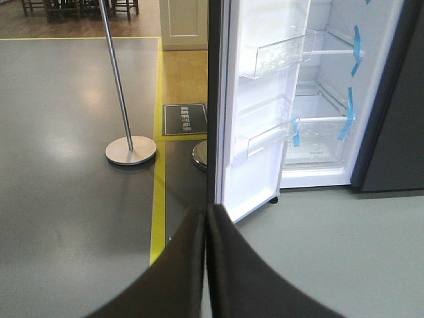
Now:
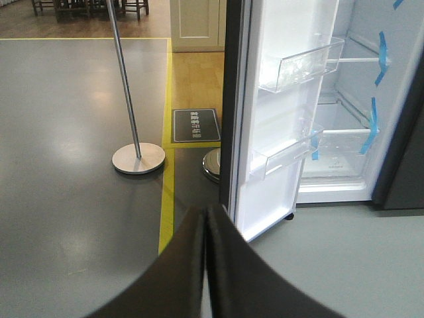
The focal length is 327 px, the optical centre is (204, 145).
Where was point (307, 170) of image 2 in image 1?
[289, 157]
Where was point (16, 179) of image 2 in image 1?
[12, 172]
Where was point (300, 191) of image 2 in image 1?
[283, 176]
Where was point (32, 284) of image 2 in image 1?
[31, 266]
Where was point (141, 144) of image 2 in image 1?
[133, 137]
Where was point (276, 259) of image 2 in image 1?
[261, 238]
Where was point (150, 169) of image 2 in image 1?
[142, 160]
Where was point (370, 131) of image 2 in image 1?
[346, 118]
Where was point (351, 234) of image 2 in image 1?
[331, 215]
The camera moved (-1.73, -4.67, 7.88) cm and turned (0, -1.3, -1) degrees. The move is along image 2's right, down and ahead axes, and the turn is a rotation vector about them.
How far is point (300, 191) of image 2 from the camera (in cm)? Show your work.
Match in image 1: (283, 176)
Lens distortion: small
Without the rotation = (283, 176) rotated by (0, 1.3, 1) degrees = (290, 178)
Shift in y = 178 − 191 = -13 px
Pixels from centre = 178 − 145 = 33 px
Depth = (focal length × move down − pixels from centre × move ahead) / shift = (327 × (-4.67) − 33 × 7.88) / (-13) = (-1527.09 − 260.04) / (-13) = -1787.13 / (-13) = 137.5 cm
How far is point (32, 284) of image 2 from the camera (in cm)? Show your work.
Match in image 1: (31, 266)
Lens distortion: small
Without the rotation = (31, 266) rotated by (0, 1.3, 1) degrees = (38, 262)
Shift in y = 262 − 284 = -22 px
Pixels from centre = 262 − 145 = 117 px
Depth = (focal length × move down − pixels from centre × move ahead) / shift = (327 × (-4.67) − 117 × 7.88) / (-22) = (-1527.09 − 921.96) / (-22) = -2449.05 / (-22) = 111.3 cm
